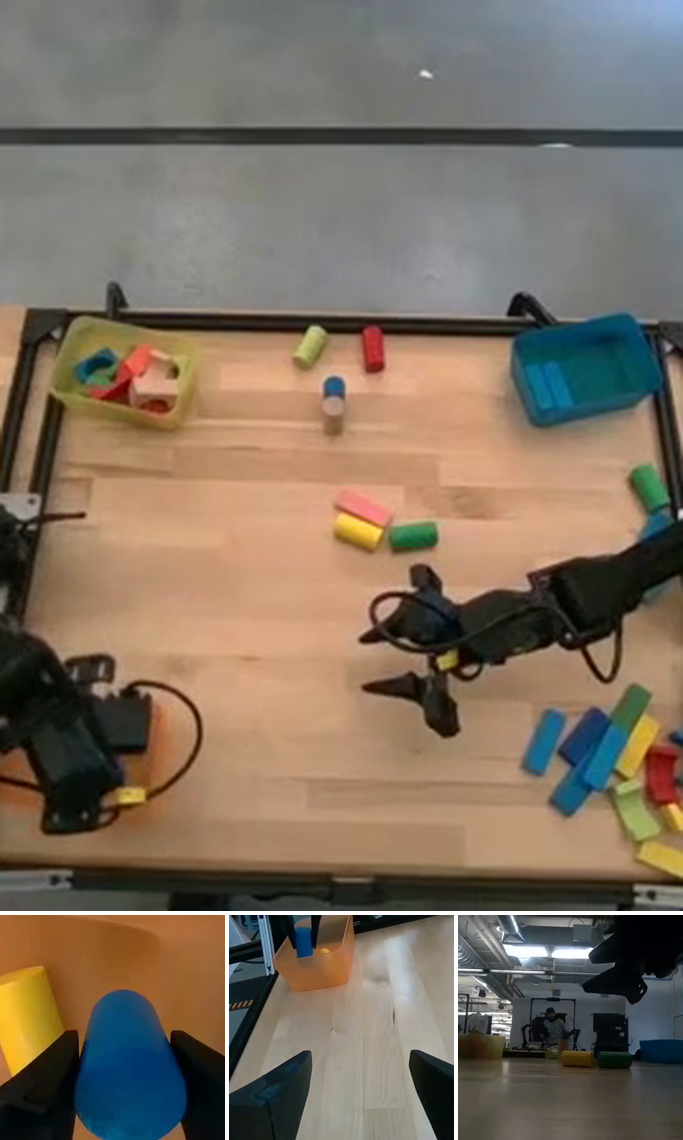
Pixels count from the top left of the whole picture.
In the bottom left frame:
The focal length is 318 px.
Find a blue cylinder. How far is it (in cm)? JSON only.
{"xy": [127, 1073], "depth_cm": 7.6}
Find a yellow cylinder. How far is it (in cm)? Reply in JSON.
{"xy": [23, 1017], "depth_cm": 13.7}
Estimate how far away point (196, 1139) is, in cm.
8.0
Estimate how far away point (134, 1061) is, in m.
0.076
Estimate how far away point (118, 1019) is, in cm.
9.8
